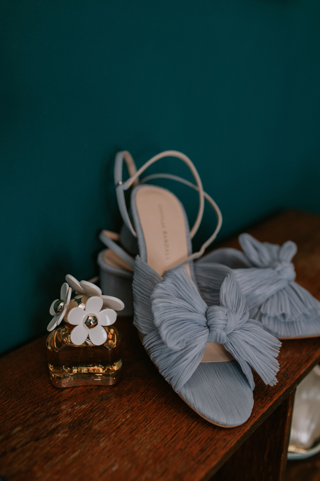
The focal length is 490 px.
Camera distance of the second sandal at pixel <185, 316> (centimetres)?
That's 38.1 centimetres.
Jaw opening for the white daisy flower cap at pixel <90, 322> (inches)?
My estimate is 1.6 inches.
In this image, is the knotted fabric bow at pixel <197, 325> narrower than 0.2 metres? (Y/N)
Y
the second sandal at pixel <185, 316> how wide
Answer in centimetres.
Maybe 8.7 centimetres.
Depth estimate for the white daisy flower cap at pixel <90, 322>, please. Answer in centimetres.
Roughly 37.7 centimetres from the viewpoint.
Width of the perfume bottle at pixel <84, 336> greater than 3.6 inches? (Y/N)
N
